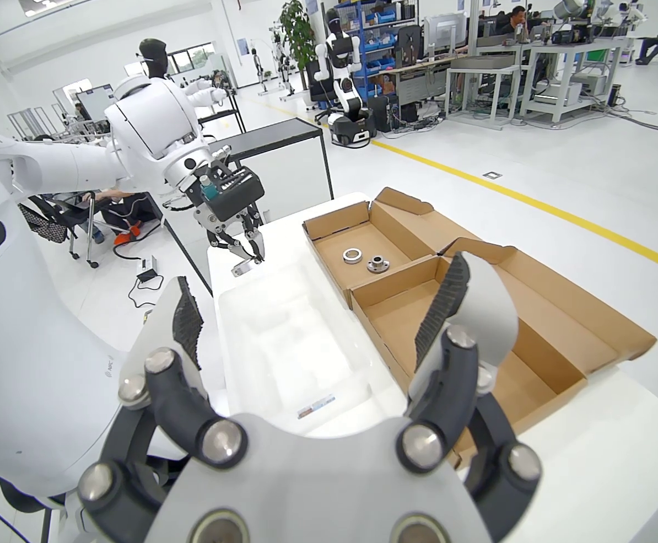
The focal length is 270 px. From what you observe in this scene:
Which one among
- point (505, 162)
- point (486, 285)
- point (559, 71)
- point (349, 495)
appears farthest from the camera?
point (559, 71)

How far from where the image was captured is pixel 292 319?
594 millimetres

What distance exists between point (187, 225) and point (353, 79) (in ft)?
13.838

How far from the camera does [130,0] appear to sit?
4177 mm

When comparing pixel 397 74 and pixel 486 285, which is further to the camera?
pixel 397 74

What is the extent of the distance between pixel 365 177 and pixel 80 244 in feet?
10.218

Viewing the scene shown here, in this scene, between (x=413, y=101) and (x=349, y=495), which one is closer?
(x=349, y=495)

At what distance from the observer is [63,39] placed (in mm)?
4133

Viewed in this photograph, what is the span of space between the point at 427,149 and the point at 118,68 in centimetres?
604.1

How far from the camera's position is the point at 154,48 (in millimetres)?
1565

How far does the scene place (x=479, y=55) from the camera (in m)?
3.416

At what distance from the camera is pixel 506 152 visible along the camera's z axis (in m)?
2.714

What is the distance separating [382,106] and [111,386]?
417.1 centimetres

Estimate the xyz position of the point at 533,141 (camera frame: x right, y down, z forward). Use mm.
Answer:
(2272, -1440, 2770)

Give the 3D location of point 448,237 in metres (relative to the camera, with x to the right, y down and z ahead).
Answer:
(0.351, -0.102, 0.781)

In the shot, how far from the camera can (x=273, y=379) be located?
19.48 inches

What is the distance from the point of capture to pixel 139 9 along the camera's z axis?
14.082ft

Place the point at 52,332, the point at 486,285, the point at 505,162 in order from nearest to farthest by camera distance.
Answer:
the point at 486,285 < the point at 52,332 < the point at 505,162

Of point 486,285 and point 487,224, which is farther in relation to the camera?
point 487,224

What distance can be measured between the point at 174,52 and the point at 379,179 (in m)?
5.314

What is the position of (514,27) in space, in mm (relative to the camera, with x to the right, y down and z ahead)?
(2841, -3728, 3582)

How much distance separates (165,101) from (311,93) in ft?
15.019

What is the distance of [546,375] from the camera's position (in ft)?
1.320
